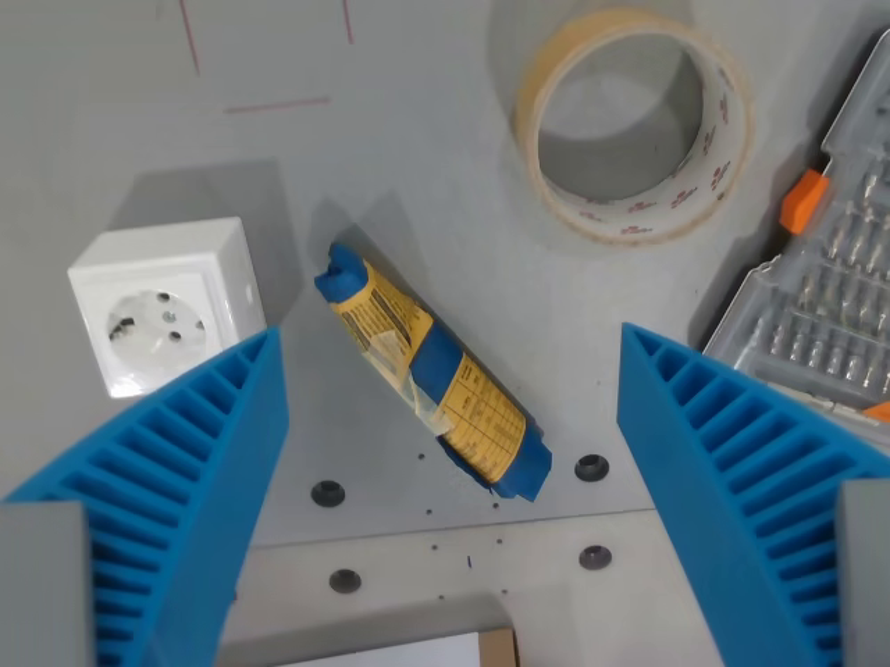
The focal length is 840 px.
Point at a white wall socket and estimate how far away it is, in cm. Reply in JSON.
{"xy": [164, 292], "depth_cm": 34.4}
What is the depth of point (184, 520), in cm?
10.3
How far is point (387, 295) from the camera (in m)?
0.367
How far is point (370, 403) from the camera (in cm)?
42.1
